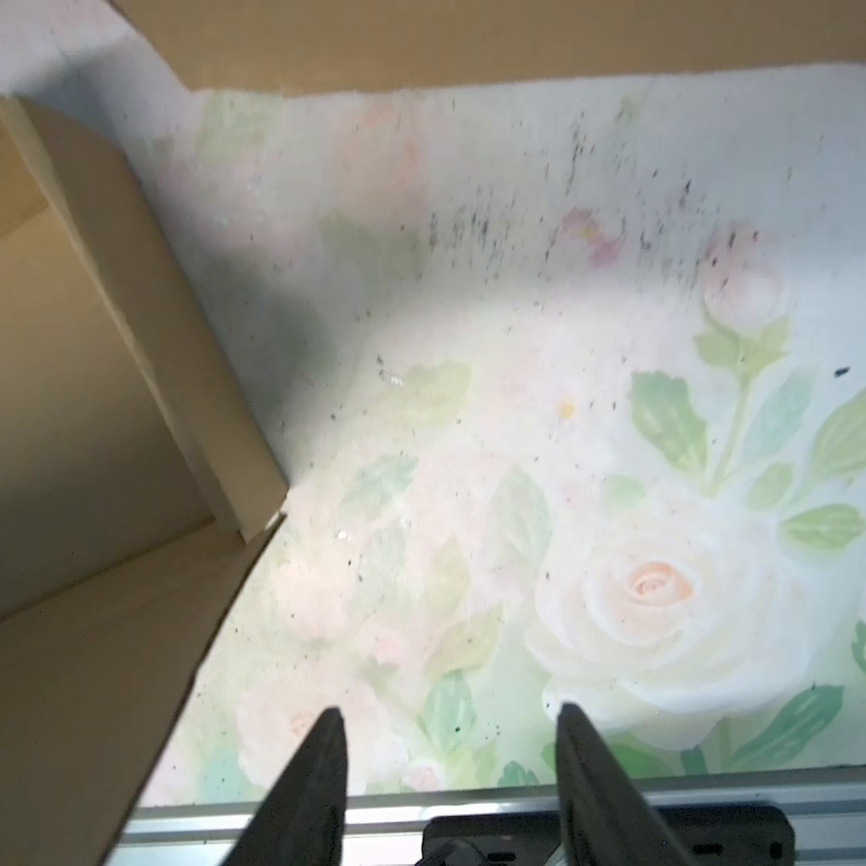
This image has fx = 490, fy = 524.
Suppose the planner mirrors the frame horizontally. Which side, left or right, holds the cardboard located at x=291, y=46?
Right.
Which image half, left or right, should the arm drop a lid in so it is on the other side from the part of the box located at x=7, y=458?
Right.
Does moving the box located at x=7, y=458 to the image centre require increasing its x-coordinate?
Yes.
